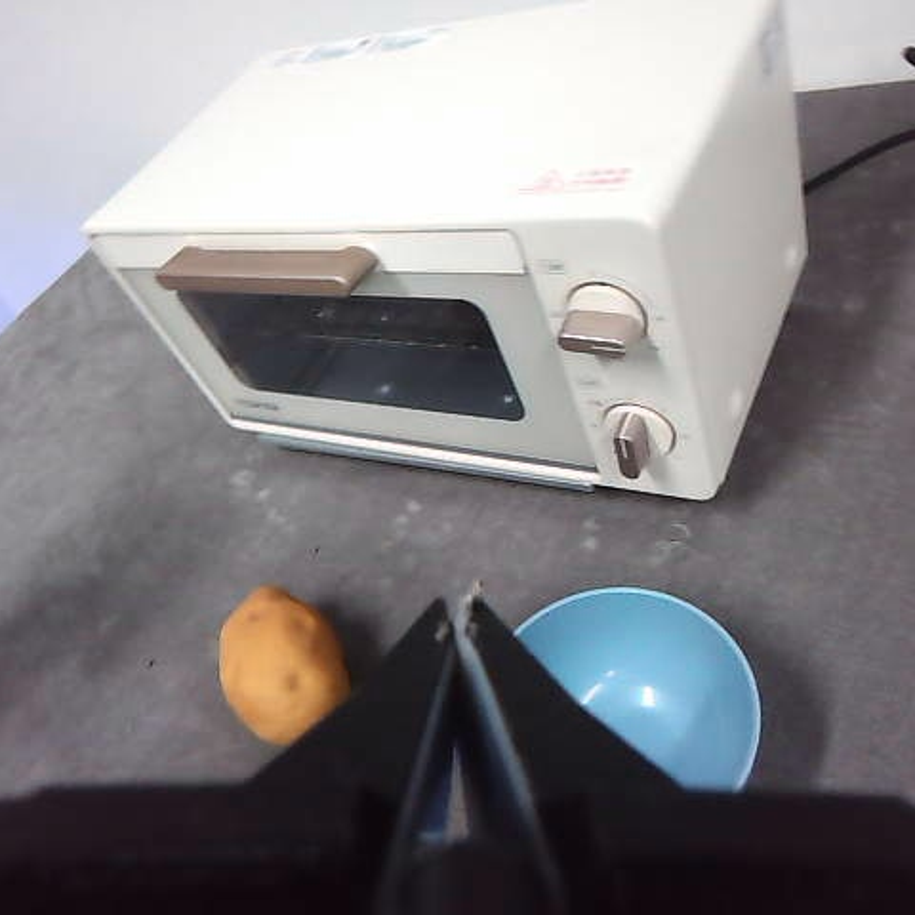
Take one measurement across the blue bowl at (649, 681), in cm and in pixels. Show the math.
Physical size ≈ 10.8 cm
Edge pixels: (566, 596), (758, 751)
Size in the image = sqrt((758 - 566)^2 + (751 - 596)^2) = 247 px
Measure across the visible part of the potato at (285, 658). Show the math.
Physical size ≈ 6.4 cm
Edge pixels: (234, 709), (326, 618)
Size in the image = sqrt((326 - 234)^2 + (709 - 618)^2) = 129 px
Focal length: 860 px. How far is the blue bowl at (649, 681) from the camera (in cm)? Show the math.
Depth = focal length * physical size / size in the image = 860 * 10.8 / 247 = 37.6 cm
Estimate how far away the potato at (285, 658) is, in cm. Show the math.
Depth = focal length * physical size / size in the image = 860 * 6.4 / 129 = 42.7 cm
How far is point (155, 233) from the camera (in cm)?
48.2
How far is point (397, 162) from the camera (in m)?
0.426
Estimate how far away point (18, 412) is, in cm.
80.8
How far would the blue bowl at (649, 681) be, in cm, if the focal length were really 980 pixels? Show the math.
Depth = focal length * physical size / size in the image = 980 * 10.8 / 247 = 42.9 cm
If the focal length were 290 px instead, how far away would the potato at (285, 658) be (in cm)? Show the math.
Depth = focal length * physical size / size in the image = 290 * 6.4 / 129 = 14.4 cm
